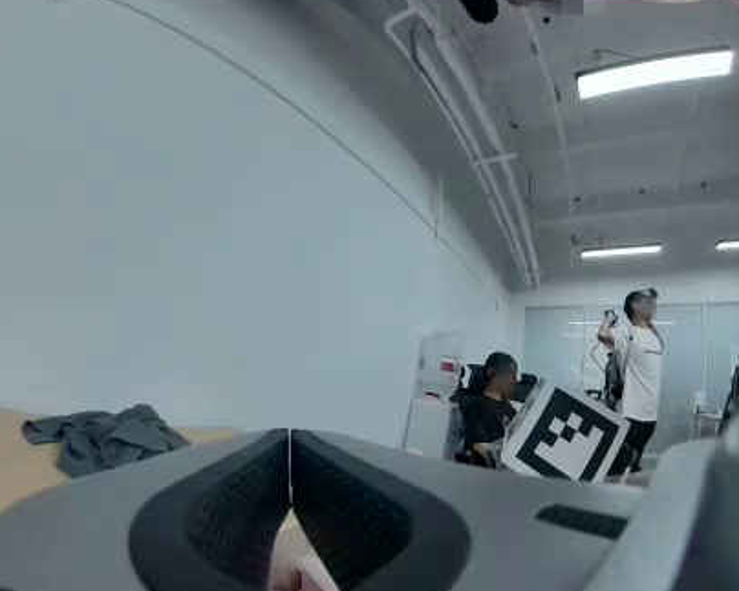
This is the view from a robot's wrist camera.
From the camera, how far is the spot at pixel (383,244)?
Looks like 171.3 centimeters.

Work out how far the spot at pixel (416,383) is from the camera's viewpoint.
About 202.3 centimeters from the camera.

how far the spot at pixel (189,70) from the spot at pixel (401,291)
167.3 centimeters or so.

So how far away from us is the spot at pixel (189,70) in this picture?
Estimated at 70.9 centimeters.

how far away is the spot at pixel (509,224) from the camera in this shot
It's 327.6 centimeters away.

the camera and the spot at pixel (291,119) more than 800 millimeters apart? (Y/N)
Y.

